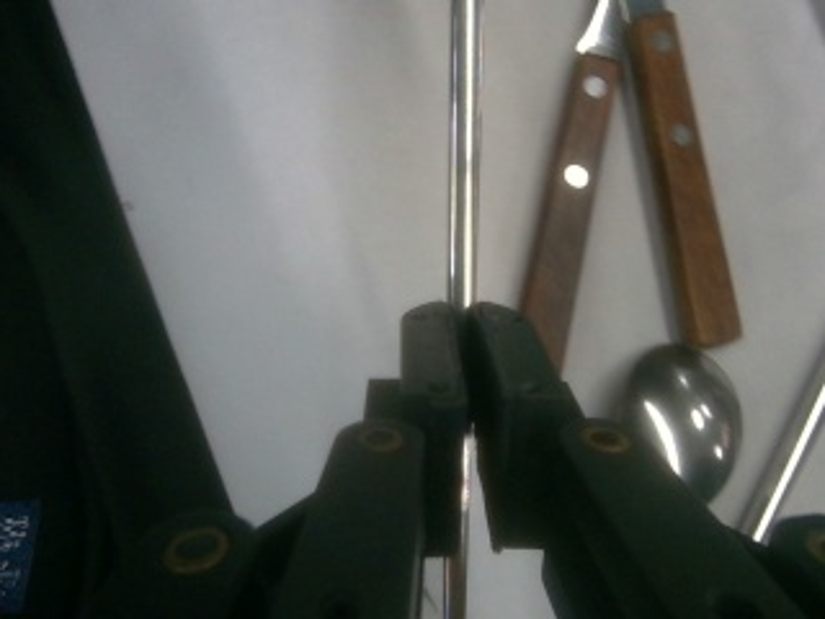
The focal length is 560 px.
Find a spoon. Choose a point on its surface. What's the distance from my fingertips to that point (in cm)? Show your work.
Where the fingertips would meet: at (456, 342), depth: about 11.2 cm
Spoon: at (681, 413), depth: about 15.9 cm
Forward = object depth - fingertip depth = 15.9 - 11.2 = 4.7 cm
Right of the fingertips: about 6.8 cm
Down from the fingertips: about 2.3 cm
Distance = sqrt(forward^2 + right^2 + down^2) = sqrt(4.7^2 + 6.8^2 + 2.3^2) = 8.6 cm
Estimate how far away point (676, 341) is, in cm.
16.9
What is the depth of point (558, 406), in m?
0.072
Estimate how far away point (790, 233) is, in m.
0.170
